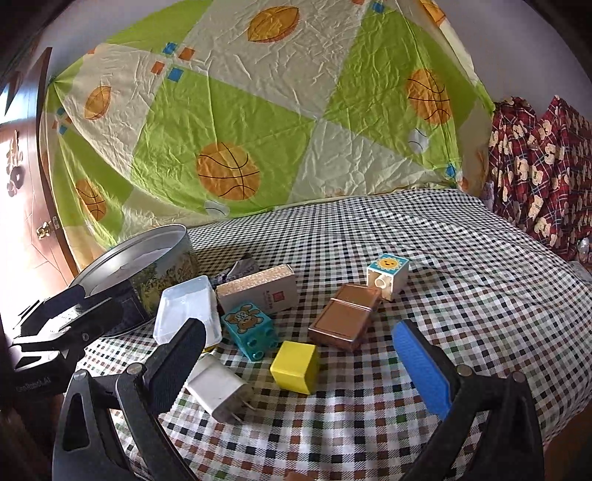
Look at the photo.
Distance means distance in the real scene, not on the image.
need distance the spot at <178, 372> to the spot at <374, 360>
approximately 14.1 cm
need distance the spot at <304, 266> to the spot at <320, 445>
approximately 23.0 cm
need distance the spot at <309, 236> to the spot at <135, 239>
approximately 39.0 cm
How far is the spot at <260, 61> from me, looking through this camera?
approximately 38.7 cm
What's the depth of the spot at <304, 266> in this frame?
approximately 31.1 cm
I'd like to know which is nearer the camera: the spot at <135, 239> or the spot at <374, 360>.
the spot at <374, 360>
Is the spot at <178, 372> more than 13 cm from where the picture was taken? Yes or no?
no
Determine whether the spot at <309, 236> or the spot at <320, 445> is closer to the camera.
the spot at <320, 445>
